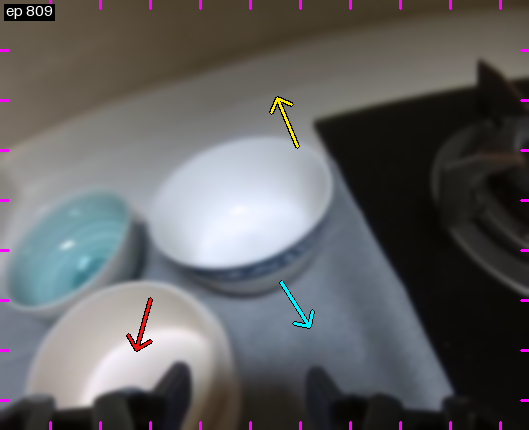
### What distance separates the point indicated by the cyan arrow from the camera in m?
Around 0.250 m

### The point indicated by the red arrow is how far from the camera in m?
Around 0.262 m

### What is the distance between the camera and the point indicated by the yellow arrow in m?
Around 0.465 m

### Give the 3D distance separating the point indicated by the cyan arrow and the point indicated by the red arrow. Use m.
Around 0.117 m

